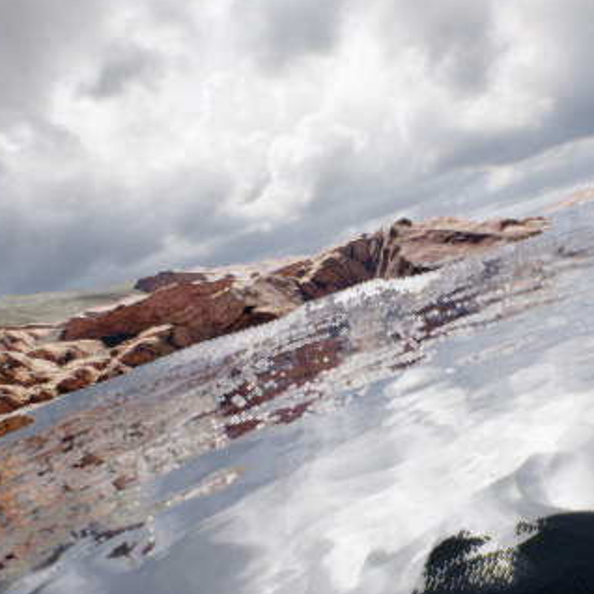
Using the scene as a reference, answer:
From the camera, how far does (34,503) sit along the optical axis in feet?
116

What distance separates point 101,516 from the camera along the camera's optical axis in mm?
28347

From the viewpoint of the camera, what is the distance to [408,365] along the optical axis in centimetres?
3885

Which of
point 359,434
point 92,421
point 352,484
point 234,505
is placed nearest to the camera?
point 352,484

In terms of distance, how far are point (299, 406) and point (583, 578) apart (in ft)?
86.7

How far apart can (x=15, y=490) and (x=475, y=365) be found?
3115cm

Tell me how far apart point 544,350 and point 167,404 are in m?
35.6

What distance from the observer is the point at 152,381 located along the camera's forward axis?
252 feet

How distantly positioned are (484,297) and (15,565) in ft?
147

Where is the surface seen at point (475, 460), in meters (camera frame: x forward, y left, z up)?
(20.20, -6.38, -5.85)

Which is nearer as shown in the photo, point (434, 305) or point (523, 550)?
point (523, 550)

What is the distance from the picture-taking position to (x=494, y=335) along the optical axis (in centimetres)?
3932

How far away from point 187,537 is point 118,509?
7891 millimetres

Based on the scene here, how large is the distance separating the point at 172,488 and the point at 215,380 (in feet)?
103

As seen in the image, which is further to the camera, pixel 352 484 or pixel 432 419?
pixel 432 419

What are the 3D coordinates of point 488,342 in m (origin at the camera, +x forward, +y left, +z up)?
(37.76, -12.48, -3.04)

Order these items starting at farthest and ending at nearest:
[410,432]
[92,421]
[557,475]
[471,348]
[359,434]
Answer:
[92,421] > [471,348] > [359,434] > [410,432] > [557,475]

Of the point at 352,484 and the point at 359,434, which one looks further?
the point at 359,434

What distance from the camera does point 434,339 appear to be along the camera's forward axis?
1758 inches

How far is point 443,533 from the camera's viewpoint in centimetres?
1592

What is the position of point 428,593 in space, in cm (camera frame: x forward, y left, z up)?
(1339, -319, -723)

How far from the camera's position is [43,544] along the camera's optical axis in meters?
27.1

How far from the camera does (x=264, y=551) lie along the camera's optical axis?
61.5 feet
